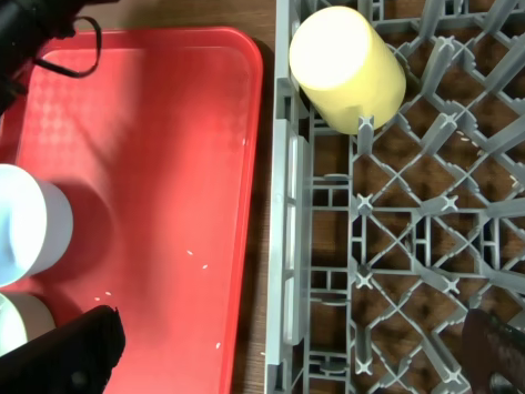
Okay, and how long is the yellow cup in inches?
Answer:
4.0 inches
